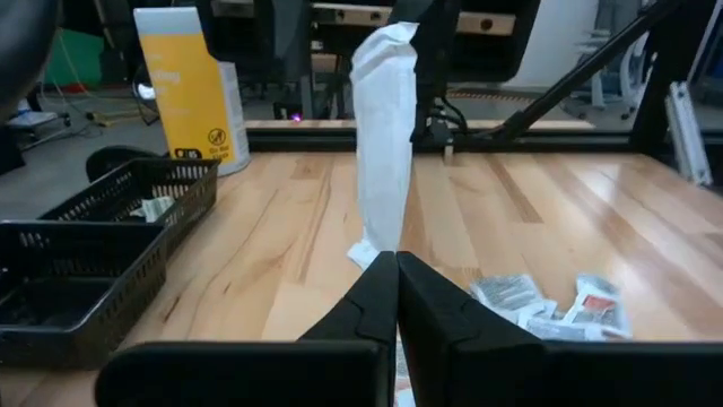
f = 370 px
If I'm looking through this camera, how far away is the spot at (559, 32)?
147.6 in

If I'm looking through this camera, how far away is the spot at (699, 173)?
18.9 in

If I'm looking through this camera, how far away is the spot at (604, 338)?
9.9 in

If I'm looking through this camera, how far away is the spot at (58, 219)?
13.1 in

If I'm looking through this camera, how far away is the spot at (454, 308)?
2.7 in

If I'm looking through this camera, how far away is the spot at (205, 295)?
12.0 in

